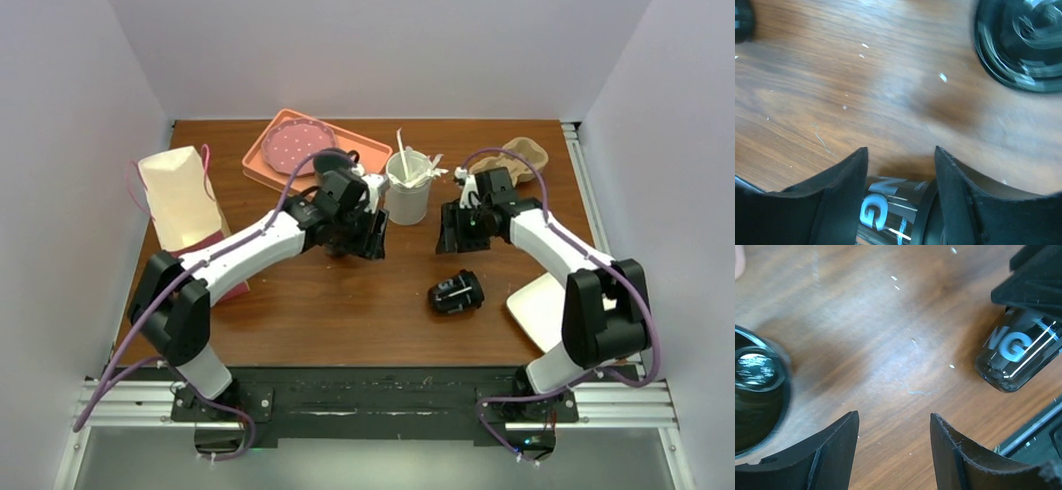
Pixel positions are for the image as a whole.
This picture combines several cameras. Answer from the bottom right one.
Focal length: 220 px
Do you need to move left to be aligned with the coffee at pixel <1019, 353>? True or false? false
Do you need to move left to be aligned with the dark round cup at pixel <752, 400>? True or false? true
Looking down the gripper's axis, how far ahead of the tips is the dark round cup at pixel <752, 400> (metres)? 0.046m
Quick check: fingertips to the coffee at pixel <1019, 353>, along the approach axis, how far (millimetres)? 99mm
